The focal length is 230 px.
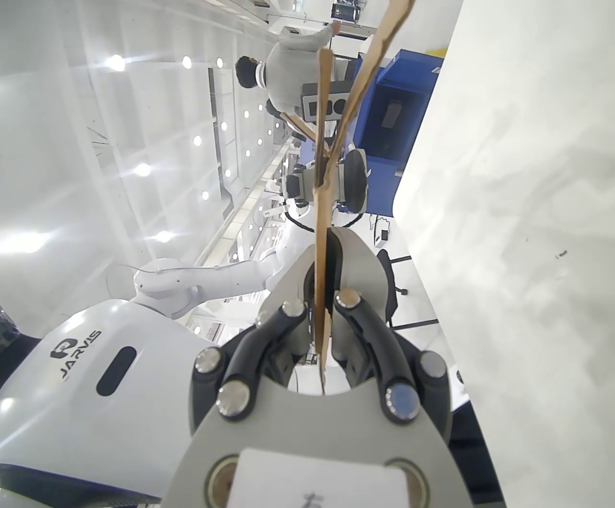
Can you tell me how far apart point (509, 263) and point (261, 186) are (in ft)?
22.097

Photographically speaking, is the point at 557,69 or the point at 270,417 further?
the point at 557,69

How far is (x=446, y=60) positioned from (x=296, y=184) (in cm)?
49.9

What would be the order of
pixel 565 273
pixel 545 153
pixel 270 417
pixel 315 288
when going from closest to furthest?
pixel 270 417 < pixel 315 288 < pixel 565 273 < pixel 545 153

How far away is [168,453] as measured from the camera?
264mm

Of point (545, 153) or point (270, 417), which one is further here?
point (545, 153)

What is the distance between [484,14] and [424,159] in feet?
0.864

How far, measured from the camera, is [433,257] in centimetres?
43.6

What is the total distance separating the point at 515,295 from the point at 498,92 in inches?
11.44

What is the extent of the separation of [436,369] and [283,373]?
5.0 cm

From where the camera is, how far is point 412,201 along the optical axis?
561 mm

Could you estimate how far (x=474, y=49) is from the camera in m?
0.386

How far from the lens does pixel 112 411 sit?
0.262 m

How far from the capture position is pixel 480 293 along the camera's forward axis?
1.011ft

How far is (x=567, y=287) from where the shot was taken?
202 millimetres

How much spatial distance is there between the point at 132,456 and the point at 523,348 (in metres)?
0.467

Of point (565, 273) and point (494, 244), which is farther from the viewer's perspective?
point (494, 244)

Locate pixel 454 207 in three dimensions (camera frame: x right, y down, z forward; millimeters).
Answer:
(238, -62, 394)

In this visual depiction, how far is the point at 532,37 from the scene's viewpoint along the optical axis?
0.872 ft

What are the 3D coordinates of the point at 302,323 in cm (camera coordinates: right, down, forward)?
(-0.4, 2.8, 8.2)

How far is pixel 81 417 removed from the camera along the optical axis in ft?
0.788

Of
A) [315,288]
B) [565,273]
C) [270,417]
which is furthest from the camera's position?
[565,273]

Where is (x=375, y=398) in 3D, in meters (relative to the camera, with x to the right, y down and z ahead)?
(0.016, 0.041, 0.061)
